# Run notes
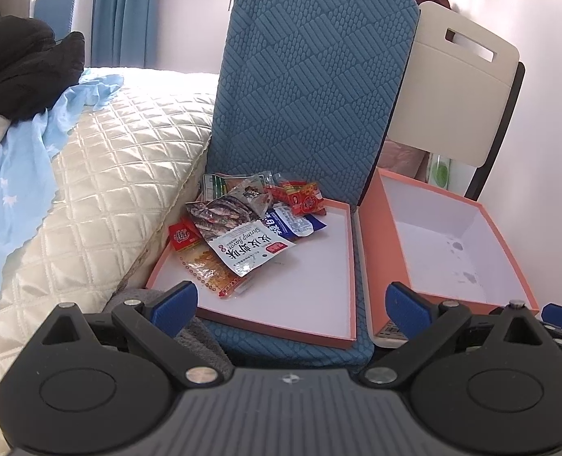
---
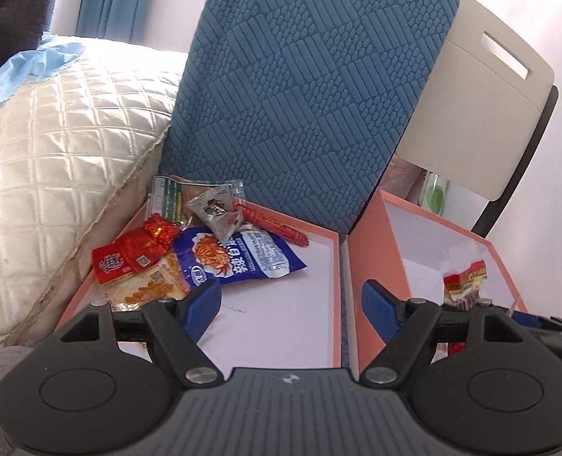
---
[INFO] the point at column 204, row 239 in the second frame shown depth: 454 millimeters
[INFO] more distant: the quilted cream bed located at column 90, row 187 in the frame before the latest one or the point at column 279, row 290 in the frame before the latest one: the point at column 279, row 290 in the frame before the latest one
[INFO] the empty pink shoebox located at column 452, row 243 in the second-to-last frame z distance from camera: 702 millimeters
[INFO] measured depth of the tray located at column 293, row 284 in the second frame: 451 millimeters
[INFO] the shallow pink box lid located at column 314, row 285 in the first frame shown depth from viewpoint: 521 millimeters
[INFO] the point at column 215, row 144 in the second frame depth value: 490 millimeters
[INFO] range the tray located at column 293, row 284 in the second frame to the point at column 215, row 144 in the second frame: 263 millimeters
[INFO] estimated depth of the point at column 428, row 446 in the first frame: 38 millimeters
